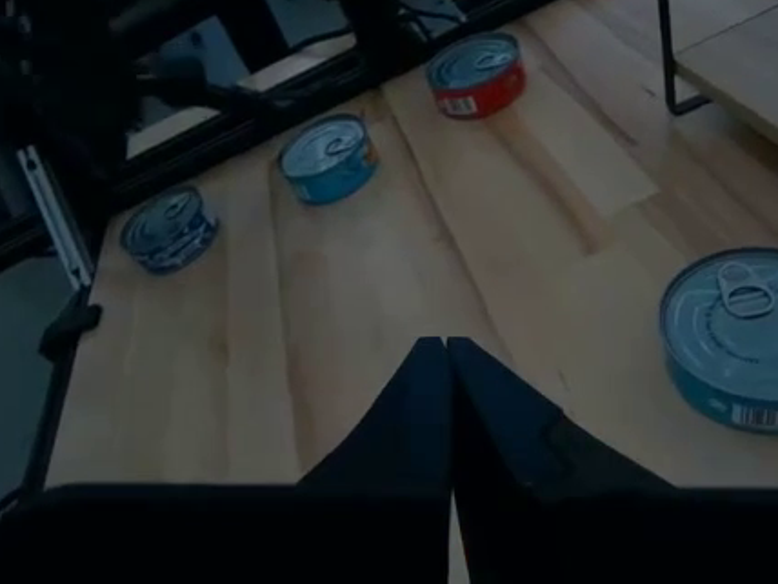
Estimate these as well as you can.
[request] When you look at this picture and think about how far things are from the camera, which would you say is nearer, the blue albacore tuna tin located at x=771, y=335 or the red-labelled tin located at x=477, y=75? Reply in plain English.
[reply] The closer one is the blue albacore tuna tin.
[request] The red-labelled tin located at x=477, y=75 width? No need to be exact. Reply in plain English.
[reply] It's about 3 inches across.
